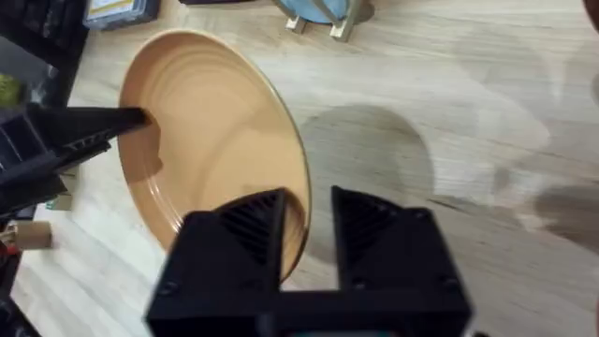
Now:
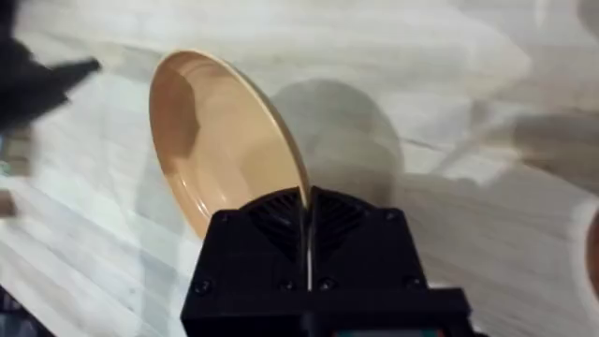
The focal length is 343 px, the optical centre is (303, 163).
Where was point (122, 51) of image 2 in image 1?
hidden
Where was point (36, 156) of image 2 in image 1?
[80, 193]
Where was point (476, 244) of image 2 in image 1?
[502, 309]
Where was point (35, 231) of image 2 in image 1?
[67, 265]
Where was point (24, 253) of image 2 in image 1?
[54, 285]
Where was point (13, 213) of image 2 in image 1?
[50, 245]
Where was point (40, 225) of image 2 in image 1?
[74, 259]
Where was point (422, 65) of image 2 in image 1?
[447, 132]
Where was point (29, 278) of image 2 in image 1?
[55, 311]
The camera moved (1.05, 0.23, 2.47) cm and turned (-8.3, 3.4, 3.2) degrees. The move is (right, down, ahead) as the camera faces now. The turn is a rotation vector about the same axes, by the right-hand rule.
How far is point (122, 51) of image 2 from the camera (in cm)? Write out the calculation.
Same point in image 1: hidden, so can't triangulate
Depth by eye: about 50.0 cm
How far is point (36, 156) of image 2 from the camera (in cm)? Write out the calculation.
Same point in image 1: (80, 193)
Lens distortion: small
Corrected for the turn = (80, 193) rotated by (8.3, -3.4, -3.2) degrees = (52, 157)
Shift in x = 52 - 36 = 16 px
Pixels from centre = 52 - 303 = -251 px
Depth = (focal length * move right - pixels from centre * move ahead) / shift = (343 * 1.05 - (-251) * 2.47) / 16 = (360.15 - (-619.97)) / 16 = 980.12 / 16 = 61.3 cm
